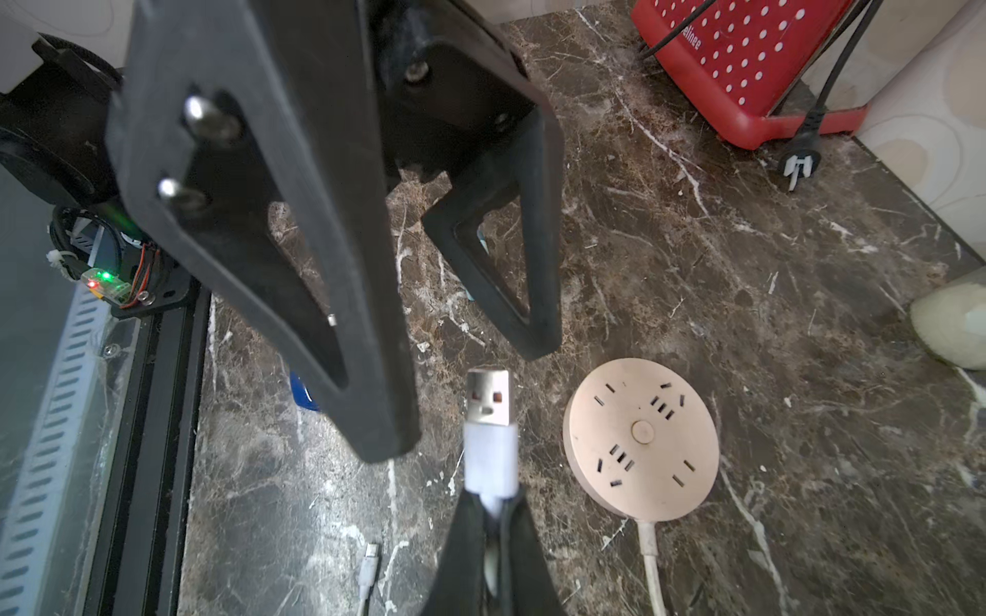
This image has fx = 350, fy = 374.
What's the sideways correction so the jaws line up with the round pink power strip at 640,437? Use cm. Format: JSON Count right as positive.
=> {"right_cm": 10.1}
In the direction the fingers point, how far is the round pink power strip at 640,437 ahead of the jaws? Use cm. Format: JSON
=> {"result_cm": 11.3}
